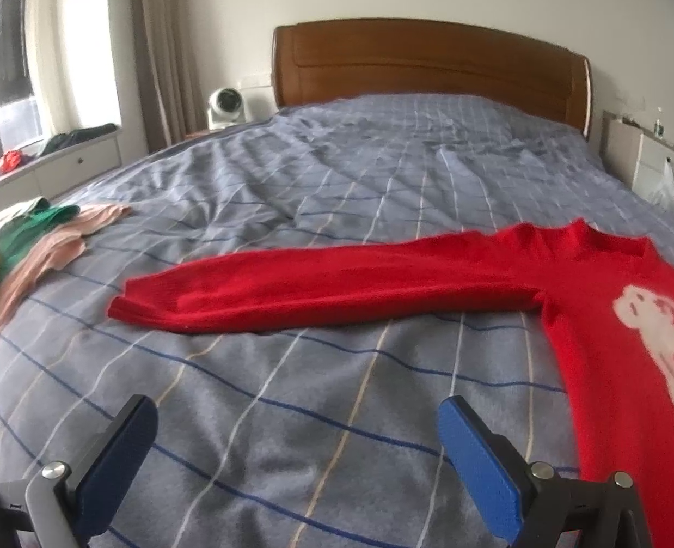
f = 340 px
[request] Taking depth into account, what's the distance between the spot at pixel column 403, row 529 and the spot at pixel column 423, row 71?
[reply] 183.6cm.
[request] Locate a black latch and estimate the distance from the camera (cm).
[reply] The camera can't see the black latch from here.
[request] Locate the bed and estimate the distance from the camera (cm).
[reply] column 300, row 460, 13.6cm
